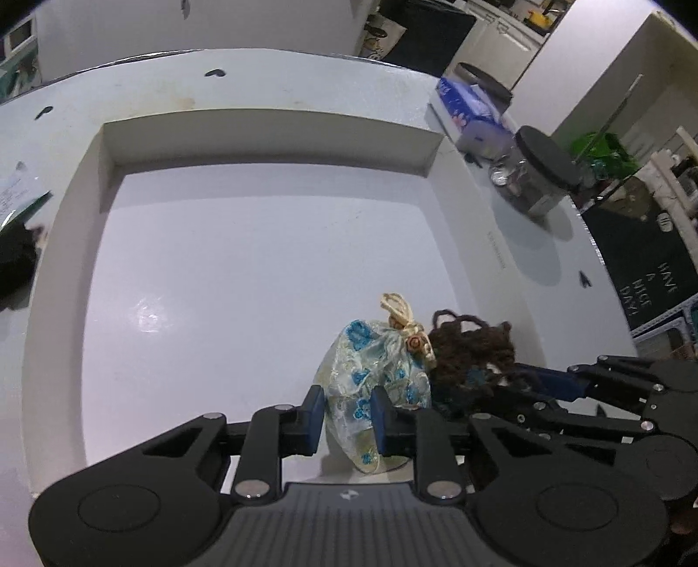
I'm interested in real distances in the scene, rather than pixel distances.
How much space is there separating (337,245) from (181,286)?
0.117 metres

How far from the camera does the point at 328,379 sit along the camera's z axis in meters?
0.149

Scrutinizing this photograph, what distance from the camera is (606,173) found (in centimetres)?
112.4

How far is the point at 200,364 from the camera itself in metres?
0.181

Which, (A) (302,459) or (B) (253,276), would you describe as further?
(B) (253,276)

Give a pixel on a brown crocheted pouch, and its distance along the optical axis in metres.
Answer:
(471, 349), 0.180 metres

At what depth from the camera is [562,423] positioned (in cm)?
12.1

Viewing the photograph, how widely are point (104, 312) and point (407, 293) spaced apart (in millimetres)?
219

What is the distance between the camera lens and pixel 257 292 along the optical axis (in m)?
0.209

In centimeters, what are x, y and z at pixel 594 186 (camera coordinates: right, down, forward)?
(127.1, -66.9, 121.7)

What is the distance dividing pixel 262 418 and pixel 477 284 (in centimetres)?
22.0

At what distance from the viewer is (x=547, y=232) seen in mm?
346

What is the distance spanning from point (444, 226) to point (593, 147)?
1558 mm

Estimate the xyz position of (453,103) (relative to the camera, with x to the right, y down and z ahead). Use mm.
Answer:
(137, -273, 338)

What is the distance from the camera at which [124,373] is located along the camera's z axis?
0.164 meters

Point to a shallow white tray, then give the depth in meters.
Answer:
(271, 140), 0.247 meters

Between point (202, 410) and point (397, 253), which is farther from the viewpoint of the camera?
point (397, 253)

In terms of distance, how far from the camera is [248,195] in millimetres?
238

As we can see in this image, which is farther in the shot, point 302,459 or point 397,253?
point 397,253
